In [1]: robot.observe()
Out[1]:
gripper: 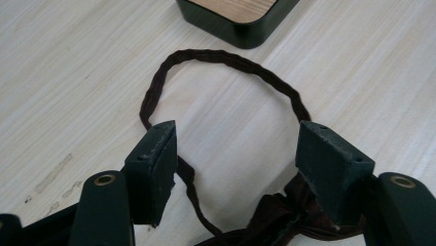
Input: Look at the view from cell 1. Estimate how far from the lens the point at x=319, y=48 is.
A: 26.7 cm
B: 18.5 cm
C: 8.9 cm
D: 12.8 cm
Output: B: 18.5 cm
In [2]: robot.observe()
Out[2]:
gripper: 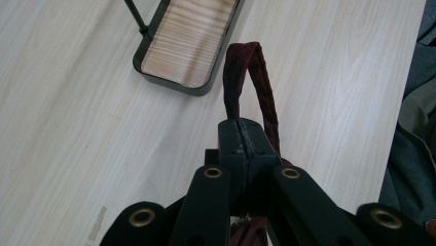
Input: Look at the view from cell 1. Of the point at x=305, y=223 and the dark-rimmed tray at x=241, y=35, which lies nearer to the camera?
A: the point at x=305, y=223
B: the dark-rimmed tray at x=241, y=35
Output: A: the point at x=305, y=223
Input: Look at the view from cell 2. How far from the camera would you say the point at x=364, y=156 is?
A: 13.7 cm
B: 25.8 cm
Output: B: 25.8 cm
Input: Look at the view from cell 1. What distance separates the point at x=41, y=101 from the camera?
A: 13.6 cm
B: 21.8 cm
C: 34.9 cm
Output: B: 21.8 cm
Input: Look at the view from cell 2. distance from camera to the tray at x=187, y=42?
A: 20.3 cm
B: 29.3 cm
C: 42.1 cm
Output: B: 29.3 cm
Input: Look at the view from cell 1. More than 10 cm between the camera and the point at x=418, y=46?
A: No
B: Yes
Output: B: Yes
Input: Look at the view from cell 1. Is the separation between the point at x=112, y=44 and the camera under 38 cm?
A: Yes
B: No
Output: A: Yes
